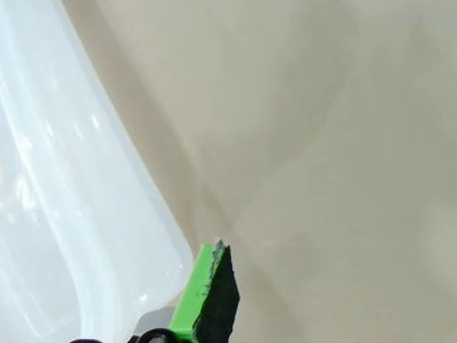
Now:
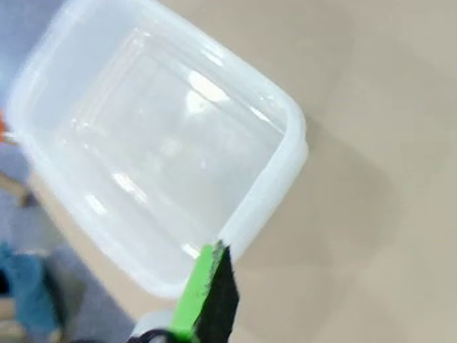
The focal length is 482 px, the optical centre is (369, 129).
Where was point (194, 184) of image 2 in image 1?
[27, 238]
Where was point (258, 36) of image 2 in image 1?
[174, 7]
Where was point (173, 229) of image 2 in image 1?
out of view
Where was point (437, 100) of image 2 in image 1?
out of view
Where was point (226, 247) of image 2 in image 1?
on the gripper
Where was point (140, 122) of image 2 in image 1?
out of view
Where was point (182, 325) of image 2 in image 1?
on the gripper
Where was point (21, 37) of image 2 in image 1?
out of view
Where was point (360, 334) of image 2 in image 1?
out of view
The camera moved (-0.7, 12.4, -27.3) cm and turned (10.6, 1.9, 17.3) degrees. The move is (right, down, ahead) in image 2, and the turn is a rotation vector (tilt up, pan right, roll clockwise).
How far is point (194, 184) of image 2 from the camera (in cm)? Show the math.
In image 1: (27, 238)
Lens distortion: too large to triangulate
Depth ≈ 50.1 cm
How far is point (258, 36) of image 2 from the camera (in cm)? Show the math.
In image 1: (174, 7)
Lens distortion: too large to triangulate
Depth ≈ 54.4 cm
